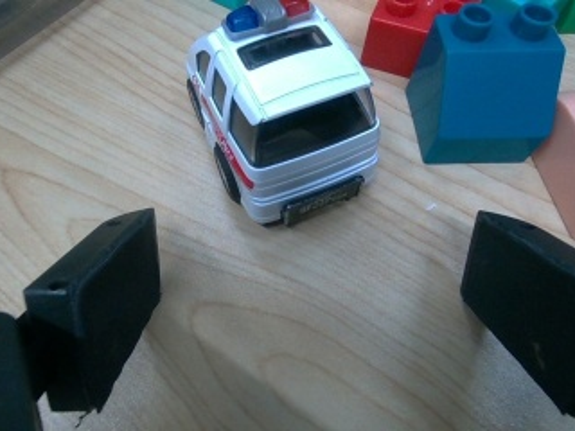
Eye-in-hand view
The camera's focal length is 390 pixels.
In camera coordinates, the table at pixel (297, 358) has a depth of 9 cm.
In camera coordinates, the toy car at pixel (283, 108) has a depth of 8 cm.
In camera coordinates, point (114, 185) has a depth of 11 cm.
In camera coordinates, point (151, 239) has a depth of 8 cm.
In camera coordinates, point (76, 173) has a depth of 12 cm.
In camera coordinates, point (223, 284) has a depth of 10 cm.
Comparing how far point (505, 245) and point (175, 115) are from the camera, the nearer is point (505, 245).
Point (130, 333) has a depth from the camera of 7 cm.
